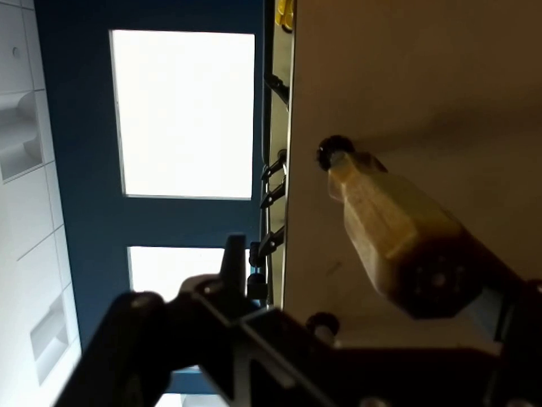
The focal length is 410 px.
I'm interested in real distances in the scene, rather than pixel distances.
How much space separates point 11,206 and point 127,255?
1.308 meters

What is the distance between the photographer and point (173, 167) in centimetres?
408.7

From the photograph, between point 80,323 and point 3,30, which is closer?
point 3,30

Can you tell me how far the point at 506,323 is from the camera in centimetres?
12.4

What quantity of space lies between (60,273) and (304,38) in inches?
178.48

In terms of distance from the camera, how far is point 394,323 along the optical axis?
0.352 m

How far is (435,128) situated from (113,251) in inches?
175.51

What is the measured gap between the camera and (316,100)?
29.1cm

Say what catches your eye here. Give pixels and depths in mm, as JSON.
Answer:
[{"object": "eight-sided handle", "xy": [390, 220], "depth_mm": 134}]

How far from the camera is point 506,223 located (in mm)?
324

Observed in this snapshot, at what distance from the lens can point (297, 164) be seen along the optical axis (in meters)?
0.305

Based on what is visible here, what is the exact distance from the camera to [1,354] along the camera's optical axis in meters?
2.927

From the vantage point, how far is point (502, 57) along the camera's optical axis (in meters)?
0.284

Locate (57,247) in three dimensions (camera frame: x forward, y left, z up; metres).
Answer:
(4.092, 2.114, -0.439)

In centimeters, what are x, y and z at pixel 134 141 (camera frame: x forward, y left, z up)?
(399.4, 132.1, 59.7)

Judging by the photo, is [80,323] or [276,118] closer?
[276,118]

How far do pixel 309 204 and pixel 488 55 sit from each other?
160 mm

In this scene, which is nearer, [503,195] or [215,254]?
[503,195]
